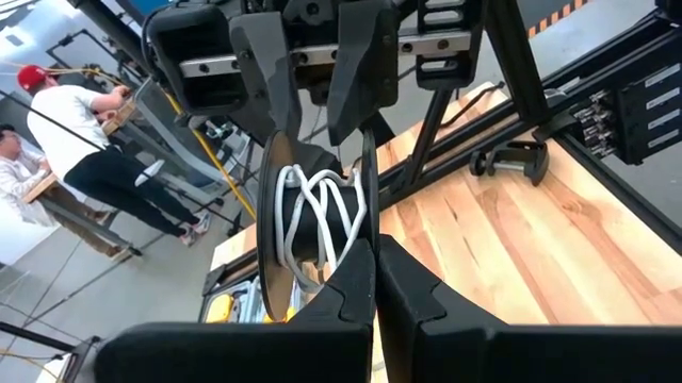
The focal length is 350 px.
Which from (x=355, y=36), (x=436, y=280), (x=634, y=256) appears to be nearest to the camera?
(x=436, y=280)

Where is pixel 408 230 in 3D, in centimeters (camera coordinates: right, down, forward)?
(10.7, 5.9, 57.2)

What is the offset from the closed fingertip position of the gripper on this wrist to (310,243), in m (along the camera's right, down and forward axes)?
(-0.022, -0.001, 0.017)

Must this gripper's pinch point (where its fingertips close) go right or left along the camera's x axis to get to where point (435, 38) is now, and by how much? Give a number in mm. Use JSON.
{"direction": "right", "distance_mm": 41}

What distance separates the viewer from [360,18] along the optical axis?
0.17 m

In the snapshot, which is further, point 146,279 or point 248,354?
point 146,279

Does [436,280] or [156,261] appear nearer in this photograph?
[436,280]

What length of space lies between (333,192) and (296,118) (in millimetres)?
48

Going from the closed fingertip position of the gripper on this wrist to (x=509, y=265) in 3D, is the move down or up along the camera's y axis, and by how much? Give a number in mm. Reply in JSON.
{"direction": "down", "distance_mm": 71}

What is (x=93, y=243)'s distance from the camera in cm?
325.7

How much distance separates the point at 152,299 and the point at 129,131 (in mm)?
1270

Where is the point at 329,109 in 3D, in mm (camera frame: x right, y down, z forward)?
(-6, -36, 145)

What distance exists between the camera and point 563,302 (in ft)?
1.24

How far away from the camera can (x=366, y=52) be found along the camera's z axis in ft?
0.55

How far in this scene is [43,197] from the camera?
282.1 cm

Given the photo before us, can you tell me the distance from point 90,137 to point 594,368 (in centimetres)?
274.1

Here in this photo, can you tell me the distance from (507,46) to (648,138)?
323mm

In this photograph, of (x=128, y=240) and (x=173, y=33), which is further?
(x=128, y=240)

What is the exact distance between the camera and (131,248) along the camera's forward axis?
3.29m

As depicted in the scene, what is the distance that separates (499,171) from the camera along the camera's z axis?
1.767 feet

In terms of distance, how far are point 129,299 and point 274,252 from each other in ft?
10.82

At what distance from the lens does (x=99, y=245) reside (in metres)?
3.29

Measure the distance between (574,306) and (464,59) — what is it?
1.028 feet

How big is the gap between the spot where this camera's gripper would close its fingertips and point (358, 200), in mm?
22

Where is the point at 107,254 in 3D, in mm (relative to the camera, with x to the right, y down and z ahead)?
(-2374, 604, 3430)

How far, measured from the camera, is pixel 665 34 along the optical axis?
0.49m

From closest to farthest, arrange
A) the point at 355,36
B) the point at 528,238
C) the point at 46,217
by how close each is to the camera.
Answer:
the point at 355,36 → the point at 528,238 → the point at 46,217
